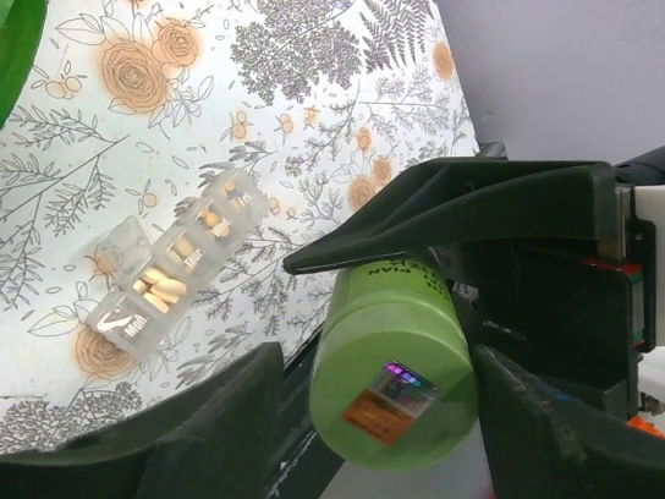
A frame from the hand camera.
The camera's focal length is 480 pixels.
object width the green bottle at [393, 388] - 44 mm
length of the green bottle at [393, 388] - 73 mm
